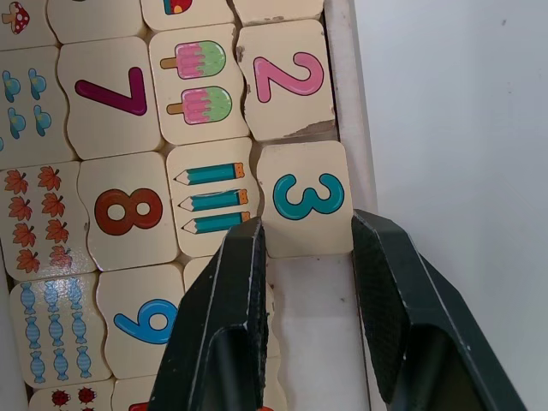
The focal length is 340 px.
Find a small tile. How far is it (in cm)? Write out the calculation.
Location: (282, 56)
Edges: (277, 24), (293, 137)
Size in the image = √((293 − 277)² + (137 − 24)²) = 114 px
Real size ≈ 3.5 cm
Distance from the camera = focal length × real size ÷ size in the image = 340 × 3.5 ÷ 114 = 10.4 cm
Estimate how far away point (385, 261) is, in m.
0.072
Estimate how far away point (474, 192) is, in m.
0.111
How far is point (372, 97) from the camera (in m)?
0.107
